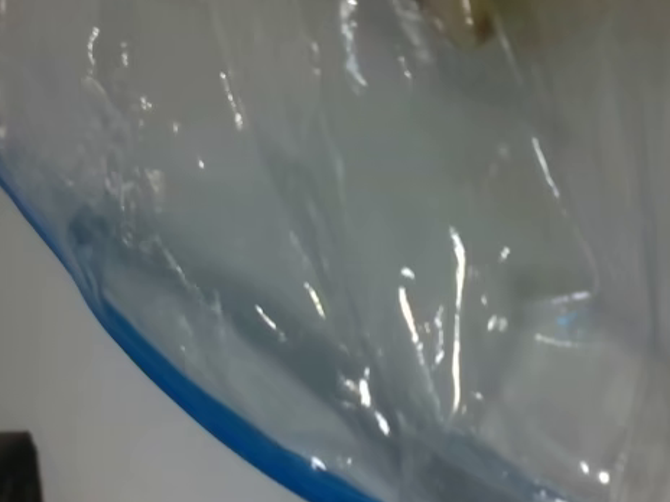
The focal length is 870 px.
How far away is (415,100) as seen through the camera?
0.631ft

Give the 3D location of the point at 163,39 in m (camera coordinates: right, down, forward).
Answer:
(-0.050, -0.062, 0.259)

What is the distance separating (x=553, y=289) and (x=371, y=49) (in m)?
0.07

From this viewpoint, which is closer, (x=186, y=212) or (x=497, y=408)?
(x=497, y=408)

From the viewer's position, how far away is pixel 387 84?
0.649ft

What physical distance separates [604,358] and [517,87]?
0.181 feet

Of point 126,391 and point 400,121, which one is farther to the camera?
point 126,391

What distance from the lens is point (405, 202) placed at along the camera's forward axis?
0.20m

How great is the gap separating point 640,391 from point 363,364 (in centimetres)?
6.8

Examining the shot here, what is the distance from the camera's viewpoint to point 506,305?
0.582 feet

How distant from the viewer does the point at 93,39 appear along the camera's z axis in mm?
288

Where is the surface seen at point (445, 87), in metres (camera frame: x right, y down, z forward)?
(0.024, -0.035, 0.186)

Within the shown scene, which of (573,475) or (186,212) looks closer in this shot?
(573,475)

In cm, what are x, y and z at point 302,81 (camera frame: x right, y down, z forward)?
(-0.8, -4.2, 21.7)

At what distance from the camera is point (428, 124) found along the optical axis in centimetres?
19.0

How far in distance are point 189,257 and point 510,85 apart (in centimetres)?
11.1

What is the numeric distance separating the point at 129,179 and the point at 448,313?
0.12m

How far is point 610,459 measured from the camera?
0.529 ft

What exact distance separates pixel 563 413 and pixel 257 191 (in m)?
0.10

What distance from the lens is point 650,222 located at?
0.15 metres

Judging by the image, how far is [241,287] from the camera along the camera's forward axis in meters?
0.23
